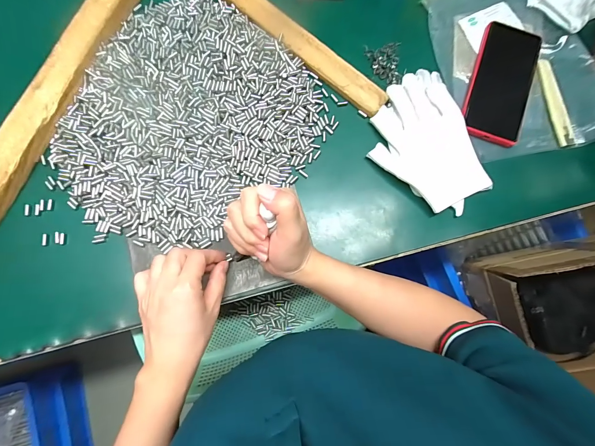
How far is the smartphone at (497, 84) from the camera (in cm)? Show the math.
Opposite edges: (515, 28), (485, 140)
Actual size across the line of sight ~ 15.6 cm
Apparent size = sqrt((515 - 485)**2 + (140 - 28)**2) = 116 px
Focal length ~ 290 px
Depth = focal length * actual size / apparent size = 290 * 15.6 / 116 = 39.0 cm
